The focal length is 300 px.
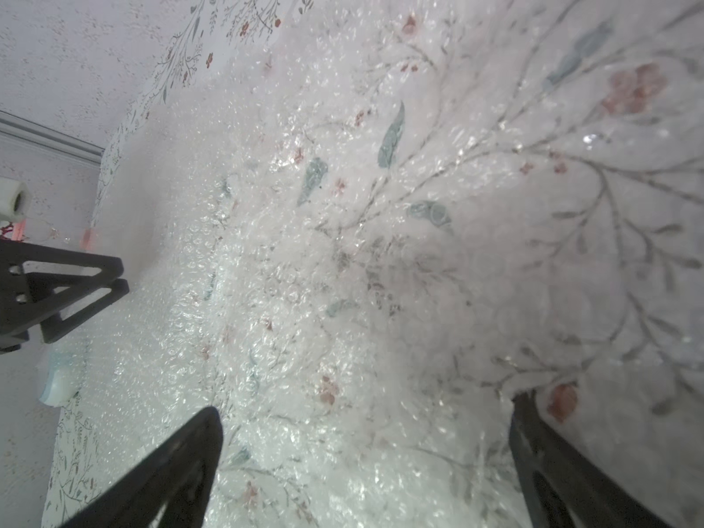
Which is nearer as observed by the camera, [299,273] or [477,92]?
[477,92]

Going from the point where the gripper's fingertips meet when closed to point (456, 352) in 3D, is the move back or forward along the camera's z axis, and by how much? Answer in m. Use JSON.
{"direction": "forward", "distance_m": 0.018}

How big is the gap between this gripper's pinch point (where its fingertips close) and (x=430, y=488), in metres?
0.044

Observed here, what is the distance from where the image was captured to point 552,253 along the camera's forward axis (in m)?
0.097

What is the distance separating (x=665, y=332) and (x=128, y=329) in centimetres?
46.8

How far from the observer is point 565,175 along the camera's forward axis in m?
0.098

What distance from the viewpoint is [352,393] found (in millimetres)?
144

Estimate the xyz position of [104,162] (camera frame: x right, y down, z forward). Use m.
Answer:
(-0.524, -0.202, 0.652)

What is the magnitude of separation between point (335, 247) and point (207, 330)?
0.494ft

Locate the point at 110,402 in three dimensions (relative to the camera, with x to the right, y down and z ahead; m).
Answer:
(-0.294, 0.157, 0.378)

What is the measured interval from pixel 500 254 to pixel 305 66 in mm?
189

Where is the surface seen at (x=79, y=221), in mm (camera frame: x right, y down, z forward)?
(-603, -89, 685)

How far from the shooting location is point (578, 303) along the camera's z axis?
9.1cm

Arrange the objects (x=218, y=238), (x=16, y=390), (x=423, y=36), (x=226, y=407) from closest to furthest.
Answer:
(x=423, y=36), (x=226, y=407), (x=218, y=238), (x=16, y=390)

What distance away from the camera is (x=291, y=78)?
0.222 meters

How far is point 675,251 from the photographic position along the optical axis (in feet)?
0.256

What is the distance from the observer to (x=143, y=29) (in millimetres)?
485

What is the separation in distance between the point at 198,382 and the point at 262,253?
0.391 feet

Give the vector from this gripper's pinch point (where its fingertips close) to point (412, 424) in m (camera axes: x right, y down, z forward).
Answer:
(0.020, 0.013, 0.026)

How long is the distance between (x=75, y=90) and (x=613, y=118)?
0.821 m

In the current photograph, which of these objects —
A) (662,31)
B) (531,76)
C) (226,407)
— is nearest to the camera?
(662,31)

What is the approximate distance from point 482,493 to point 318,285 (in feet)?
0.372

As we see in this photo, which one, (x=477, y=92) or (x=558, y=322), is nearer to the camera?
(x=558, y=322)

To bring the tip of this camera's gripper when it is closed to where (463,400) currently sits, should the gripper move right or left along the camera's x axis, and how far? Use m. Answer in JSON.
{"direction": "right", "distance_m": 0.037}

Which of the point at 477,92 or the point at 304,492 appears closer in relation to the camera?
the point at 477,92

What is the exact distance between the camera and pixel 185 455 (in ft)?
0.264

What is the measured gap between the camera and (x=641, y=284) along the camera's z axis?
0.268ft
